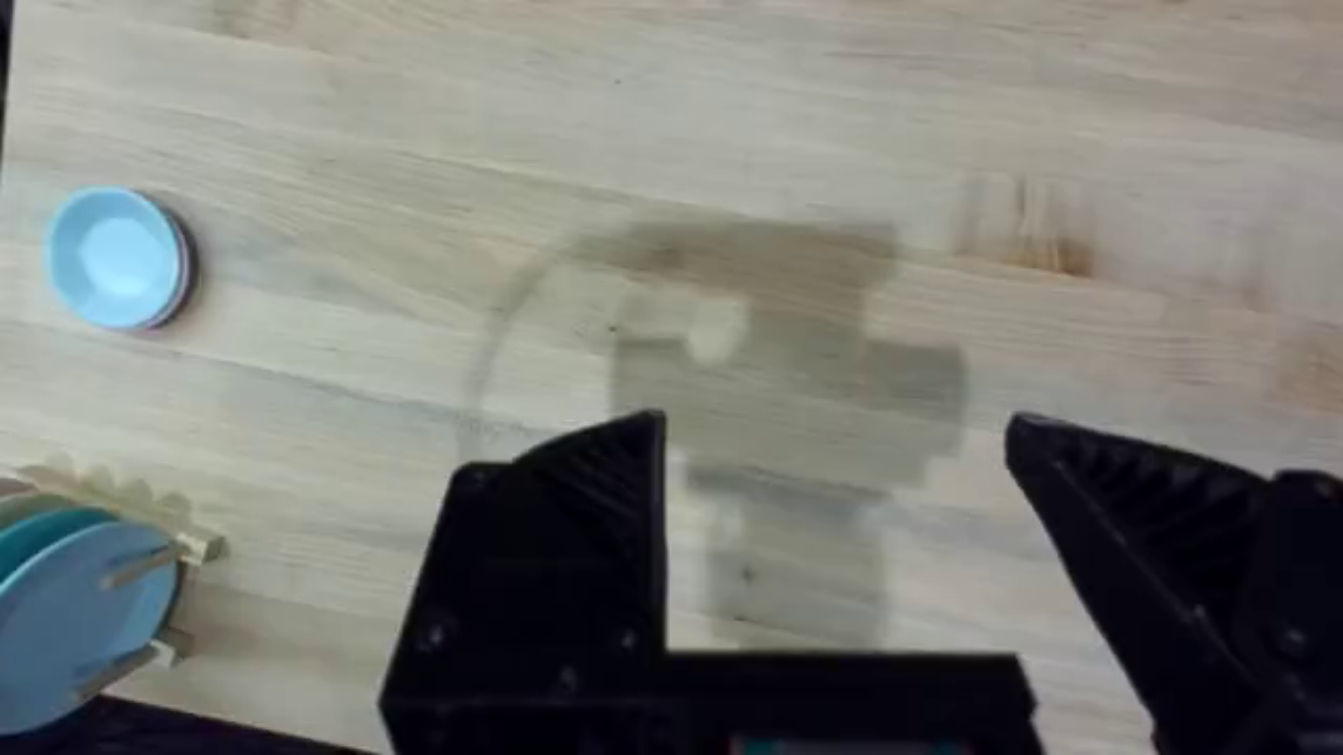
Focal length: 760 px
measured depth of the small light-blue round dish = 45.3 cm
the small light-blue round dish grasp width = 8.9 cm
